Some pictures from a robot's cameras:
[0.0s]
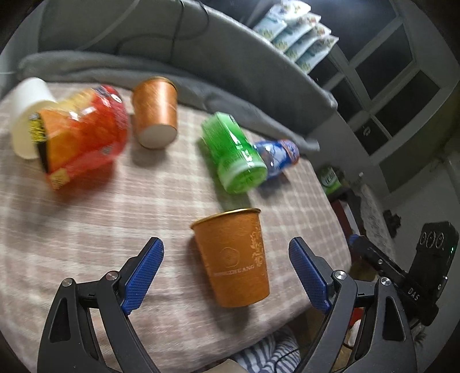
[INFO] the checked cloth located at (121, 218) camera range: 15.4 cm.
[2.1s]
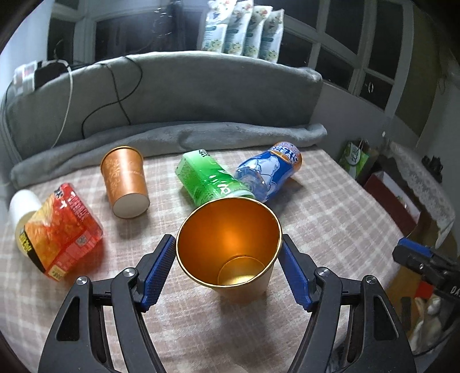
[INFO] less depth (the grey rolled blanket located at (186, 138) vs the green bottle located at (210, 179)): The green bottle.
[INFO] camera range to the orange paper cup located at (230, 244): 15.6 cm.
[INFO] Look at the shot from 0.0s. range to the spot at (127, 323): 4.4 cm.
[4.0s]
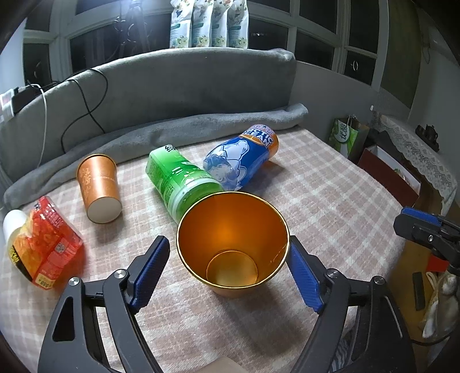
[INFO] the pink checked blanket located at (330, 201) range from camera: 24.5 cm.
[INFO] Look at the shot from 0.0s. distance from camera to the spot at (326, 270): 7.5 cm.
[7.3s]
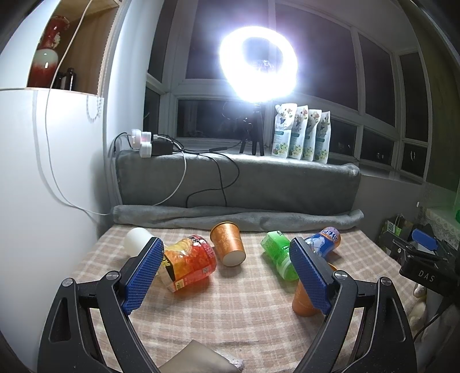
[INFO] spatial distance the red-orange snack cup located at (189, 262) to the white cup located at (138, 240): 12.0 cm.
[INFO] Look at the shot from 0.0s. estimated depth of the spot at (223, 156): 23.3 cm.
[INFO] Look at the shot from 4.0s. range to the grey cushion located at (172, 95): 31.4 cm.
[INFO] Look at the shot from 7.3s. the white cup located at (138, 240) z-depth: 30.9 cm.
